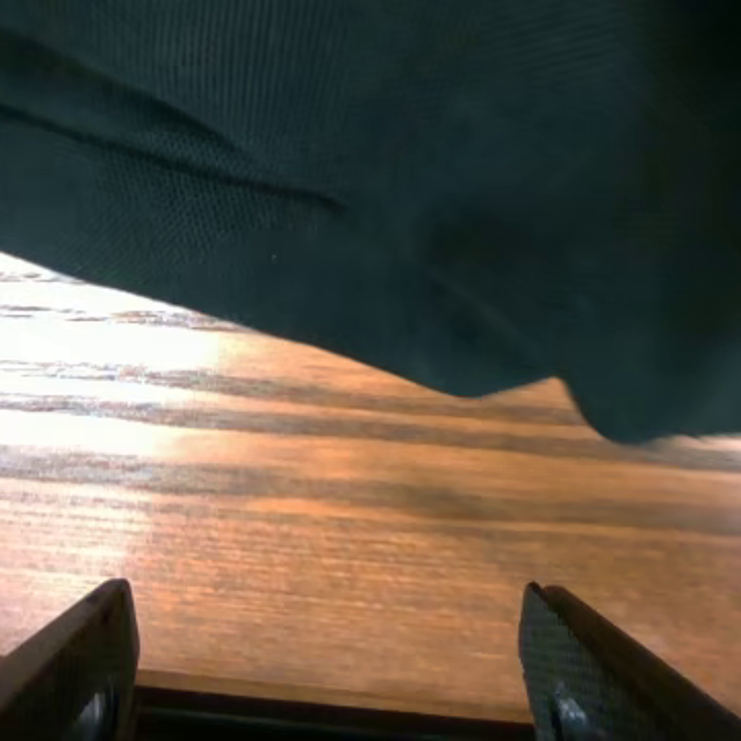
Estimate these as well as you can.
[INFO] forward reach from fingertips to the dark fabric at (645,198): 3.2 cm
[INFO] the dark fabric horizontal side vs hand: Right
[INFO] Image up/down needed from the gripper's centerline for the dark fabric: Up
